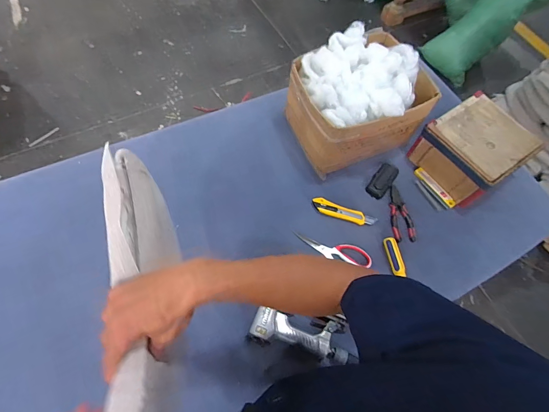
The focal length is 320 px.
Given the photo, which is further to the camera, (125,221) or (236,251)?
(236,251)

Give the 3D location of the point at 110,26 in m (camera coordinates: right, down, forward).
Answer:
(-1.166, -1.269, 2.226)

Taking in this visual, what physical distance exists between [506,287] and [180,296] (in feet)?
5.384

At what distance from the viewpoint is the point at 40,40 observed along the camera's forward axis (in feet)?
6.926

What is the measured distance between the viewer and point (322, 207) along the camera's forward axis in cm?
82.7

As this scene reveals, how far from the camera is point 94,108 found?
1.861m

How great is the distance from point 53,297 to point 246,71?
174.4 centimetres

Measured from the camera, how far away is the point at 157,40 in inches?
86.32

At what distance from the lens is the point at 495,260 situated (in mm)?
829

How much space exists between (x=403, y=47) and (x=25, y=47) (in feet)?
8.124

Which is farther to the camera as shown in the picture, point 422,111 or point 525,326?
point 525,326

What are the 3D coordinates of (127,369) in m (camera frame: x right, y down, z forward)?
(-0.166, 0.185, 0.351)

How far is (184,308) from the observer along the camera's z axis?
0.341 metres

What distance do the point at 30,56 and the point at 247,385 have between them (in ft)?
8.209

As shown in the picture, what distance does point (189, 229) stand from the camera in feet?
2.510

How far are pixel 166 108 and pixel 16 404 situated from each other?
1643 millimetres

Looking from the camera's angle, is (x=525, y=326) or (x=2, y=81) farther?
(x=2, y=81)

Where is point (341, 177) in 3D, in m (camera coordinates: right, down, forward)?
(0.179, -0.075, 0.853)

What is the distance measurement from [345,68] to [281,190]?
33.3 centimetres

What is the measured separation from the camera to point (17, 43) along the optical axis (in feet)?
6.882

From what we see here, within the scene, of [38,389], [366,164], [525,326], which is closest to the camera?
[38,389]

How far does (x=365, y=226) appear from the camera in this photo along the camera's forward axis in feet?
2.658

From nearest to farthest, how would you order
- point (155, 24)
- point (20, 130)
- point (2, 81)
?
point (20, 130)
point (2, 81)
point (155, 24)
